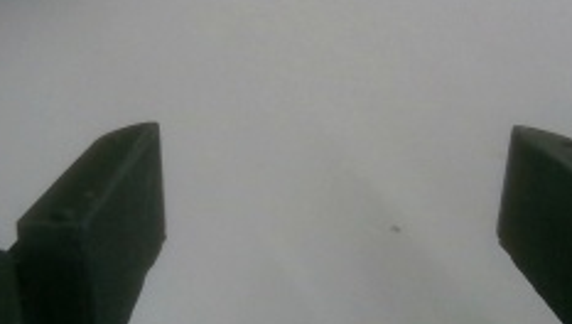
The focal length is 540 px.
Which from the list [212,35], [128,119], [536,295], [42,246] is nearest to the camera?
[42,246]

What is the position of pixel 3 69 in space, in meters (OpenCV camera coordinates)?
(-0.155, -0.051, 0.288)

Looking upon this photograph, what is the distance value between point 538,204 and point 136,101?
0.698ft

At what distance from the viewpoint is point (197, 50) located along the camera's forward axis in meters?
0.279

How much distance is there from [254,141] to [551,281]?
0.168 metres

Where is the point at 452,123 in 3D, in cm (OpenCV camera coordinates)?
(7.4, -1.7, 23.5)

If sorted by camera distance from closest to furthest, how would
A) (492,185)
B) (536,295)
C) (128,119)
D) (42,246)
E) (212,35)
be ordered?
(42,246)
(536,295)
(492,185)
(128,119)
(212,35)

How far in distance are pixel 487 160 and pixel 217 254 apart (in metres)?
0.118

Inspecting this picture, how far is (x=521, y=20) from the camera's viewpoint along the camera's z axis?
263 millimetres

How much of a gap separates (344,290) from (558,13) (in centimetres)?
17.8

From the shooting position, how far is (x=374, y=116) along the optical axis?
242 mm

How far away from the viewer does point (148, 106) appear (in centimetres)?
26.2

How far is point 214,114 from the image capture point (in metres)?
0.255

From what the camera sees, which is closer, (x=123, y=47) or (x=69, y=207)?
(x=69, y=207)

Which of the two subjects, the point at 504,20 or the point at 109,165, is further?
the point at 504,20

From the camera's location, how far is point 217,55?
0.903ft

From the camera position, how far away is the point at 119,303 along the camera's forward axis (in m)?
0.080

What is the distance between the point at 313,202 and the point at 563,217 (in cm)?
14.3

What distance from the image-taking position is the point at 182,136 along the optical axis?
0.250 metres

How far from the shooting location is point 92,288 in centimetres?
7.1

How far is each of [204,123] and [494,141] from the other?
0.130 metres

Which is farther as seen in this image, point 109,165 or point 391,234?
point 391,234

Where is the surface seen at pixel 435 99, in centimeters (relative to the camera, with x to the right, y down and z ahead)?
(6.9, -2.9, 24.4)
